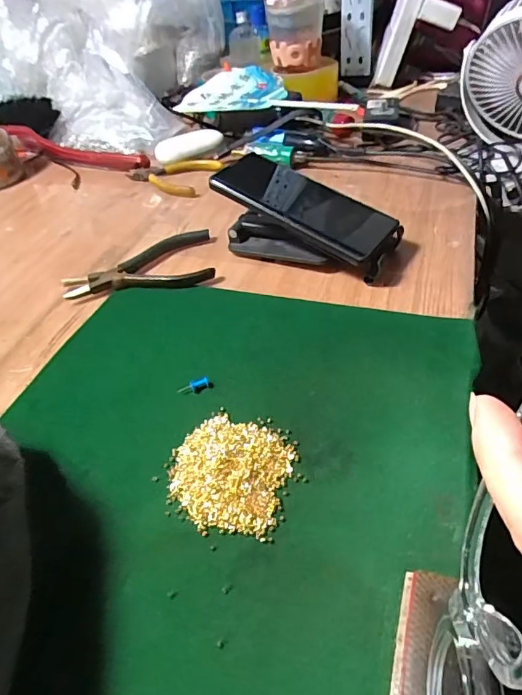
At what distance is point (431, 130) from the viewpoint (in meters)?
0.63

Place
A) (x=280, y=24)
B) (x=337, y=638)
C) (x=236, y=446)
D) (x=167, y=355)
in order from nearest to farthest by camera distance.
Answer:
(x=337, y=638), (x=236, y=446), (x=167, y=355), (x=280, y=24)

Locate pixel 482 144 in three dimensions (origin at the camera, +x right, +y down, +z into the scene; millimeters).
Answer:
(249, -227, 527)

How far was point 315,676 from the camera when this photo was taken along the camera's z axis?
0.691ft

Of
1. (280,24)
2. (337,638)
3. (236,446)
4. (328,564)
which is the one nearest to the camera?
(337,638)

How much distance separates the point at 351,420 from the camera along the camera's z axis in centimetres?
30.6

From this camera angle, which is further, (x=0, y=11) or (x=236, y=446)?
(x=0, y=11)

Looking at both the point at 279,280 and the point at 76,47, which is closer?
the point at 279,280

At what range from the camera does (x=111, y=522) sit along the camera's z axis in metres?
0.27

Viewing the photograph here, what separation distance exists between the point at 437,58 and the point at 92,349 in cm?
72.7

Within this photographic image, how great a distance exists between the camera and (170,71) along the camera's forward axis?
2.635ft

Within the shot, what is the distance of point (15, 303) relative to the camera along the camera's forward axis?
0.44 metres

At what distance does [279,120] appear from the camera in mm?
593

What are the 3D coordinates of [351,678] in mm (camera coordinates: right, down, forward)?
(40, 147, 208)

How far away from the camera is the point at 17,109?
2.338 ft

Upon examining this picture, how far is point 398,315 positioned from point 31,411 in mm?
285

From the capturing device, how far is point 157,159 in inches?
24.38

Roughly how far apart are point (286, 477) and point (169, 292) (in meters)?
0.21

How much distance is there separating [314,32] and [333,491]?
66.6 cm

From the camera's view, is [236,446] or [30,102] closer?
[236,446]

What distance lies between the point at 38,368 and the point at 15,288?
12.6 cm

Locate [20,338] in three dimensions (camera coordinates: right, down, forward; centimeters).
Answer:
(-20.4, -0.8, 40.0)

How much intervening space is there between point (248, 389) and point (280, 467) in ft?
0.23
